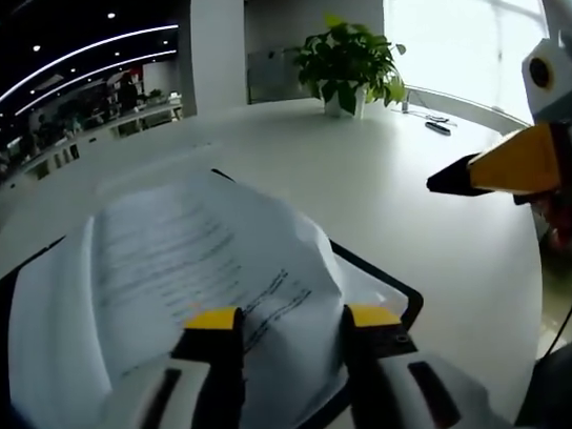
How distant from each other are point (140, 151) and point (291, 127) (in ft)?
1.338

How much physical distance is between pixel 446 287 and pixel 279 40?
358.0 cm

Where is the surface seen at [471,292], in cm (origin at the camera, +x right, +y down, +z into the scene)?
(14.5, 6.4, 12.0)

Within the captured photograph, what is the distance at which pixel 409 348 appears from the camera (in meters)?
0.064

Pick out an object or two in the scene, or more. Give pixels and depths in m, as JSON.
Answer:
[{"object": "printed page", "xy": [193, 259], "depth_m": 0.155}]

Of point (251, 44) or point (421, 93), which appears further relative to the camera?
point (251, 44)

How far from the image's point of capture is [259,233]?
0.585ft

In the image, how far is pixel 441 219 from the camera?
7.87 inches

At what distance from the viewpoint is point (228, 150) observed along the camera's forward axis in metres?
0.402

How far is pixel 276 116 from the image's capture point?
68.8 centimetres

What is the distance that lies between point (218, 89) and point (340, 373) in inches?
114.91

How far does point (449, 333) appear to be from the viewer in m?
0.100

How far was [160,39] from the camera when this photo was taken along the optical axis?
3.927 meters

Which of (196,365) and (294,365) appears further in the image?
(294,365)

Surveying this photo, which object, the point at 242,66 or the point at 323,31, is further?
the point at 242,66

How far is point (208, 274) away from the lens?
0.143 meters

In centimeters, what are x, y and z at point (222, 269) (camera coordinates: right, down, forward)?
(-4.5, 3.9, 14.8)
